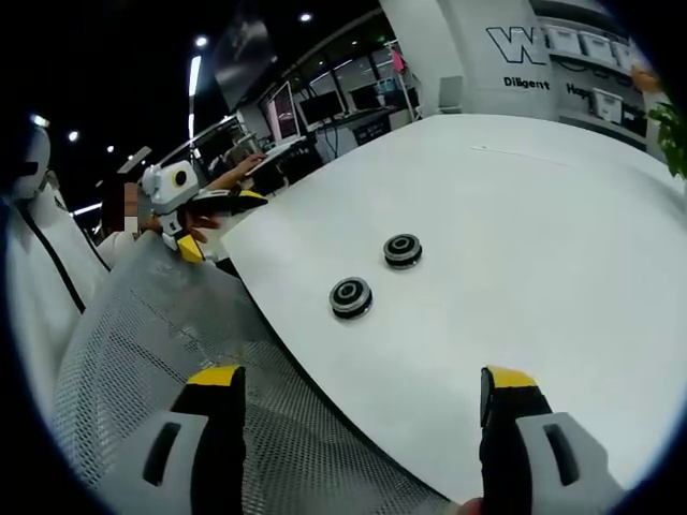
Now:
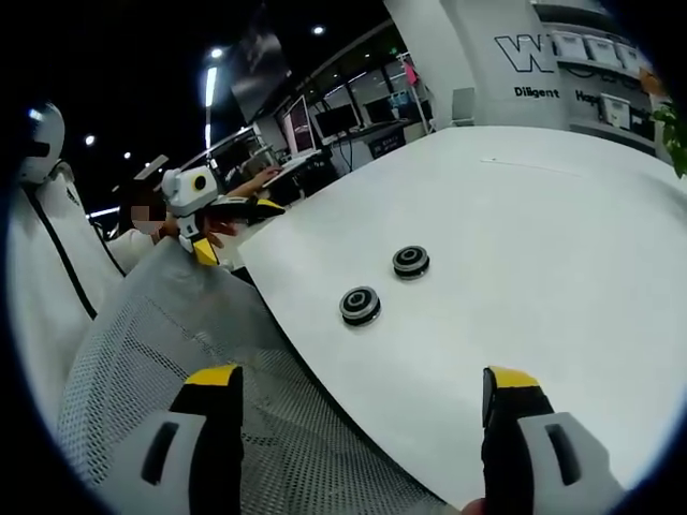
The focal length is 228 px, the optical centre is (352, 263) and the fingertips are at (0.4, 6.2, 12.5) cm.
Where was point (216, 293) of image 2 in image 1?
[200, 286]
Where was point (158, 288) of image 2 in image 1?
[142, 283]
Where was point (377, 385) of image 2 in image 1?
[371, 380]
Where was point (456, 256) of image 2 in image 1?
[448, 244]
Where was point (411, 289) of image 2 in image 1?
[403, 278]
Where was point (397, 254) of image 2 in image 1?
[388, 243]
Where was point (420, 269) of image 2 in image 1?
[412, 259]
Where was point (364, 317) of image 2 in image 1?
[356, 310]
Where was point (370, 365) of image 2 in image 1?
[364, 359]
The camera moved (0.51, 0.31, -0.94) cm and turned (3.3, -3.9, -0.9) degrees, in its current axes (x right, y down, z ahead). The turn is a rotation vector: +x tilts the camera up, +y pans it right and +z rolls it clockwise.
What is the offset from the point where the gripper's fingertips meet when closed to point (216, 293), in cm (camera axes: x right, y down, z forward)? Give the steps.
Match in image 1: (200, 286)
Lens distortion: too large to triangulate
Depth by eye: about 29.5 cm
Right of the camera: about -20.5 cm
Down from the camera: about 4.5 cm
From the fingertips = (right, down, depth) - fingertips = (-20.5, 4.5, 29.5) - (0.4, 6.2, 12.5) = (-20.9, -1.7, 17.0) cm
Would closing now pinch that exact spot? no
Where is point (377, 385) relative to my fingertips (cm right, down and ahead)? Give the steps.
Match in image 1: (371, 380)
Lens distortion: too large to triangulate
Depth by eye: about 17.1 cm
Right of the camera: about 2.0 cm
Down from the camera: about 10.3 cm
From the fingertips = (right, down, depth) - fingertips = (2.0, 10.3, 17.1) - (0.4, 6.2, 12.5) = (1.6, 4.1, 4.6) cm
Would closing now pinch that exact spot? no
